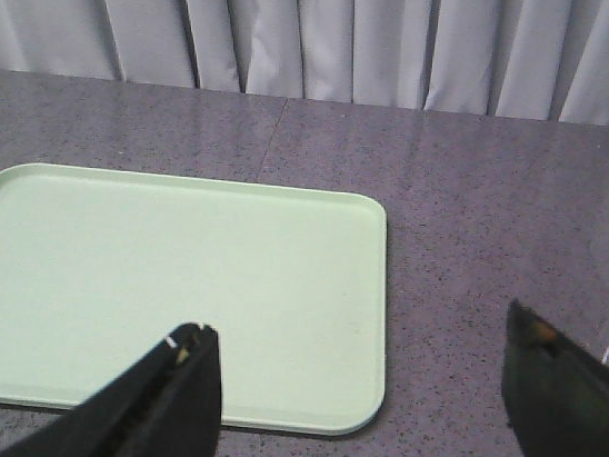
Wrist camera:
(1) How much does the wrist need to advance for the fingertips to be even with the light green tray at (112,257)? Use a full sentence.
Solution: In the pointing direction, the distance still to close between the jaws and the light green tray at (112,257) is 31.2 centimeters.
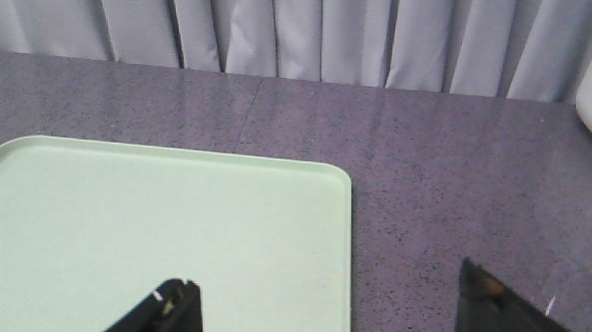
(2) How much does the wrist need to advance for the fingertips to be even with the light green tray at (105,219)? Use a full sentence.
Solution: In the pointing direction, the distance still to close between the jaws and the light green tray at (105,219) is 31.2 centimeters.
